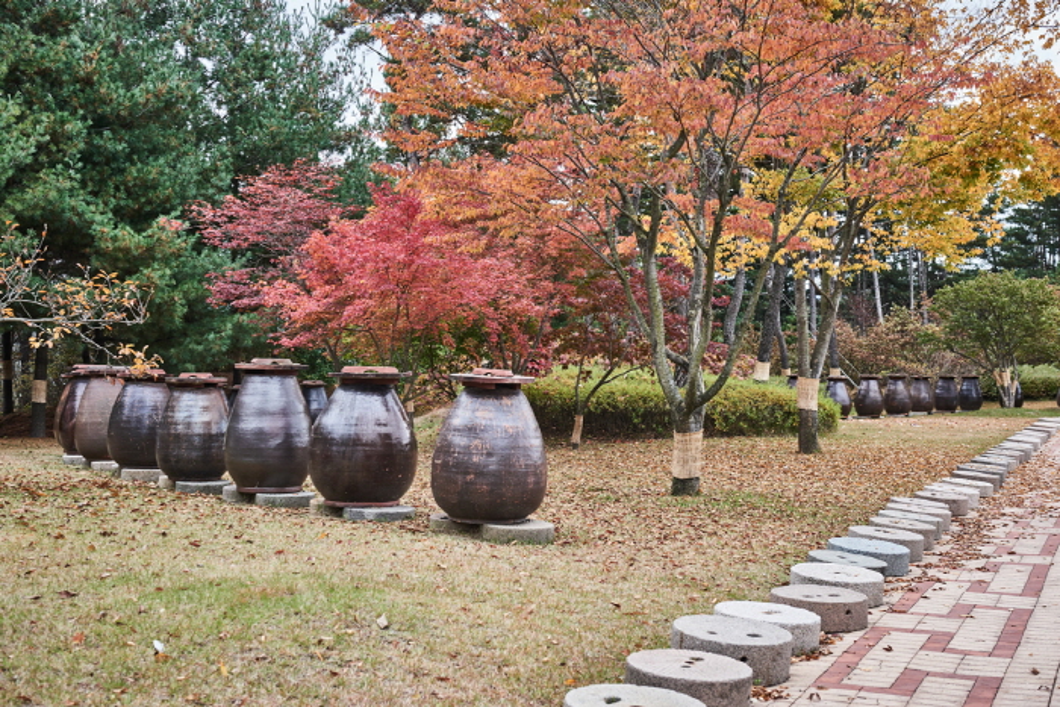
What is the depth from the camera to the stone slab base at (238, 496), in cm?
960.9
